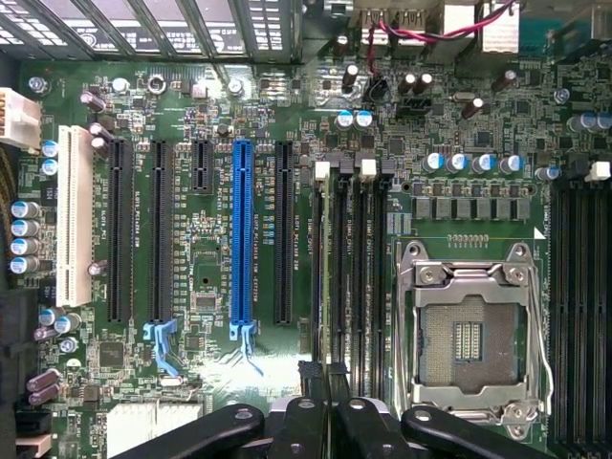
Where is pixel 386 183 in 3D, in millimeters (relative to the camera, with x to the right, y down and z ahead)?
(40, -25, 184)

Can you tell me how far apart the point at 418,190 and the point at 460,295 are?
0.06m

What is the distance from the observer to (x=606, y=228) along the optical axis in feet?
0.65

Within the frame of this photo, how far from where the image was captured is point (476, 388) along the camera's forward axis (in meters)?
0.19

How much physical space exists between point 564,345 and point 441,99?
0.478 feet

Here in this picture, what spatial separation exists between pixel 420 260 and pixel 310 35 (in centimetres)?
12.8

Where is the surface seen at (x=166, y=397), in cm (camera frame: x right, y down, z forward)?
(-7.2, 8.4, 19.3)

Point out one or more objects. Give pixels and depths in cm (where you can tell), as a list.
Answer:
- empty processor socket [469,335]: 19.5 cm
- ram [325,268]

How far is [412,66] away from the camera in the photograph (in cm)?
19.7

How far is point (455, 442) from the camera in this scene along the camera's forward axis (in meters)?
0.09

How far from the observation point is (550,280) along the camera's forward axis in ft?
0.65

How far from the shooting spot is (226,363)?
194 millimetres

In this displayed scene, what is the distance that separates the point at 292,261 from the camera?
195 mm

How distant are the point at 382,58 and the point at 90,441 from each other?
0.820 ft

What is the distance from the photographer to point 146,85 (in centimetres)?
19.4
